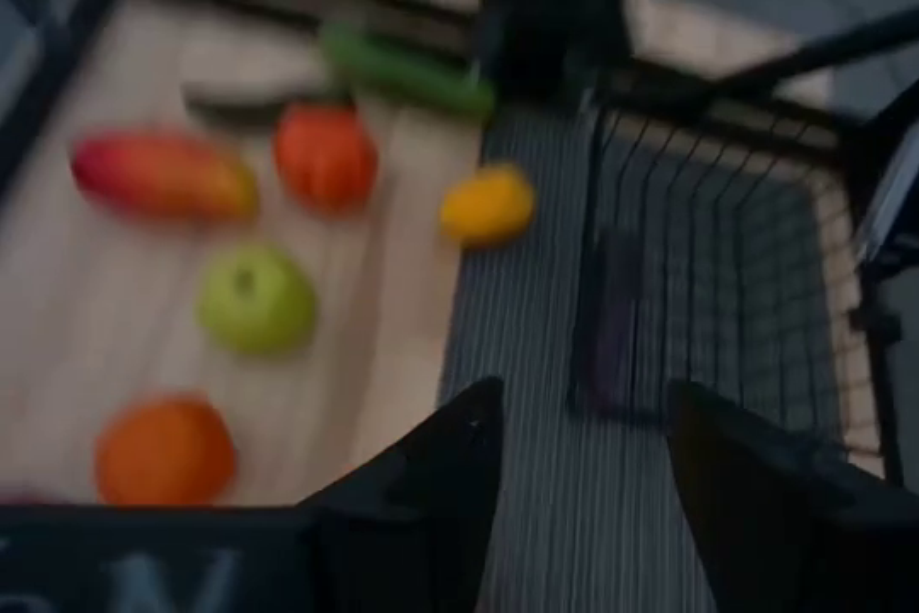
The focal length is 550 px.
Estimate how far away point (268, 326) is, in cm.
35.3
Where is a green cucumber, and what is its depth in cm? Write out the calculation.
Location: (371, 62)
Opposite edges: (321, 44), (493, 109)
Apparent size = √((493 − 321)² + (109 − 44)²) = 184 px
Real size ≈ 15.9 cm
Distance = focal length × real size / apparent size = 550 × 15.9 / 184 = 47.5 cm
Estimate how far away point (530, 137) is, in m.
0.52
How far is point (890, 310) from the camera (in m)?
0.55
